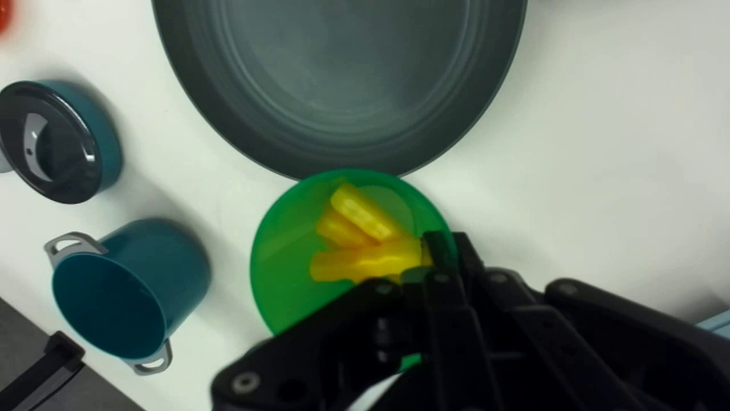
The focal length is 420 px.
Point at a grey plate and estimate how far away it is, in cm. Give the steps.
Location: (353, 69)
Edge pixels: (185, 89), (498, 89)
Size in pixels = 498 - 185 = 313 px
Actual size ≈ 22.8 cm
Depth = focal length · actual size / size in pixels = 420 · 22.8 / 313 = 30.6 cm
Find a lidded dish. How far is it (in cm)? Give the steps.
Location: (57, 137)
Edge pixels: (61, 90), (61, 202)
Size in pixels = 202 - 90 = 112 px
Actual size ≈ 10.4 cm
Depth = focal length · actual size / size in pixels = 420 · 10.4 / 112 = 39.0 cm
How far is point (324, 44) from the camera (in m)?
0.310
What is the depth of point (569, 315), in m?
0.113
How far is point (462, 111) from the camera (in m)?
0.289
